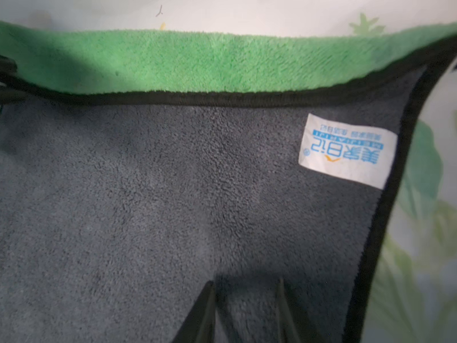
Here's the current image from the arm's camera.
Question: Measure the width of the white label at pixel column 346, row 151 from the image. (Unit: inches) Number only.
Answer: 1.0

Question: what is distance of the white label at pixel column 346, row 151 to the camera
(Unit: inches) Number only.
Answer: 3.8

